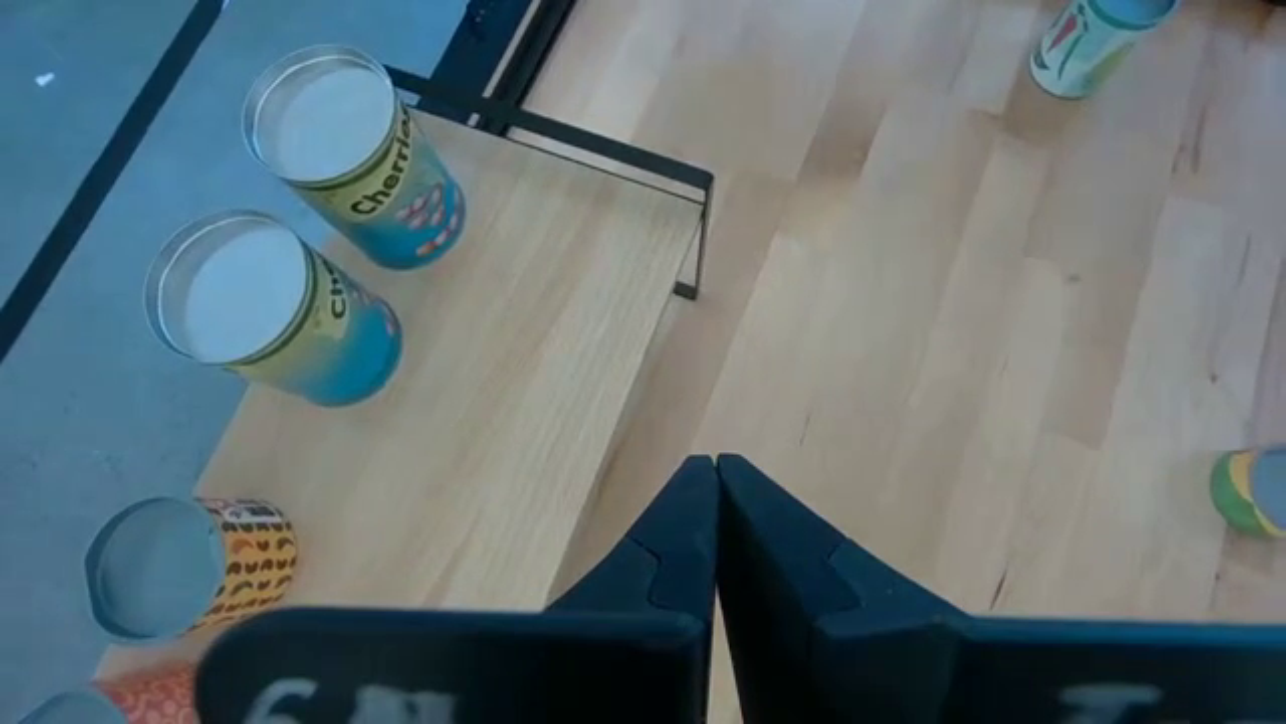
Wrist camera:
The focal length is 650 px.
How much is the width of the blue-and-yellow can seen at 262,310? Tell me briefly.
The true width of the blue-and-yellow can seen at 262,310 is 6.1 cm.
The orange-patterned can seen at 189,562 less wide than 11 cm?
Yep.
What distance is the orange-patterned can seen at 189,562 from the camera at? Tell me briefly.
In camera coordinates, the orange-patterned can seen at 189,562 has a depth of 28.1 cm.
